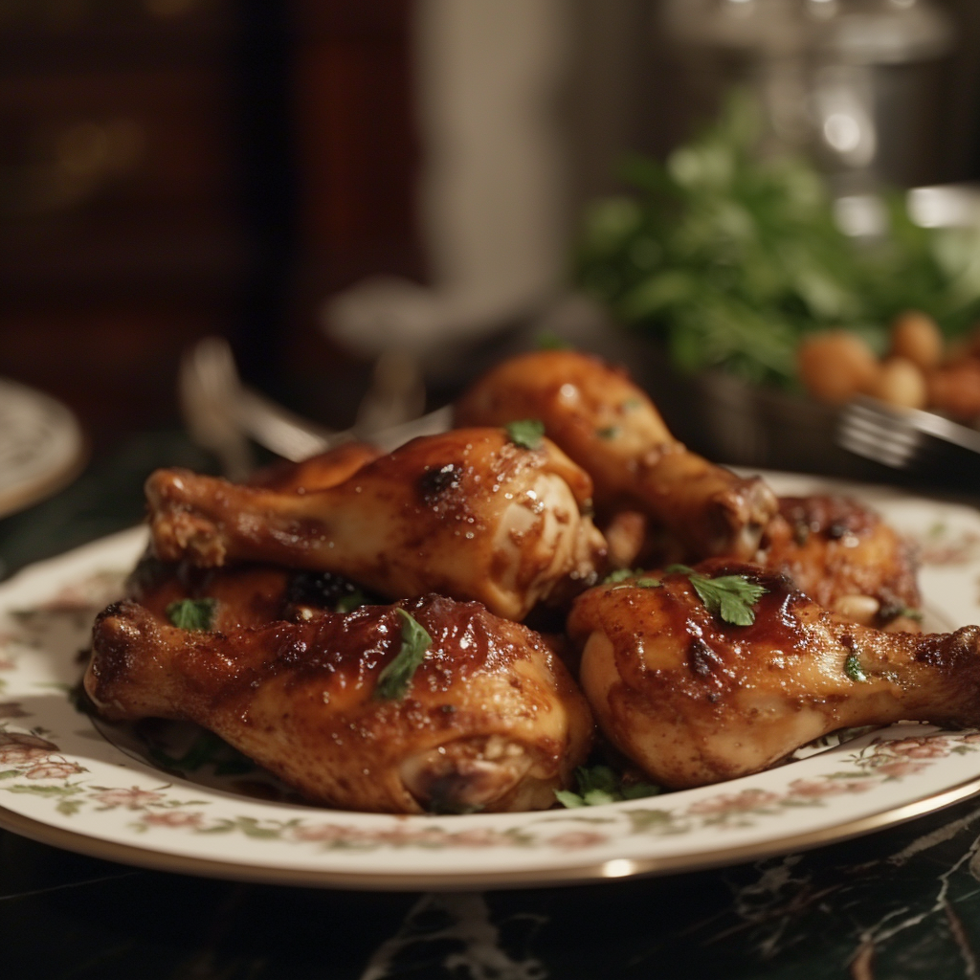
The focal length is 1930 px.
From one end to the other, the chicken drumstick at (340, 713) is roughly 4.6 in.
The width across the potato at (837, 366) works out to 1.2 in.
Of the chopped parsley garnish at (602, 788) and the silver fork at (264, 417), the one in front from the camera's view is the chopped parsley garnish.
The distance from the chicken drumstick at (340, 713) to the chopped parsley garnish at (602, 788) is 2.5 in.
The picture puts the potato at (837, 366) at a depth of 28.7 in.
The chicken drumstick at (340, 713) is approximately 1.8 in in width.
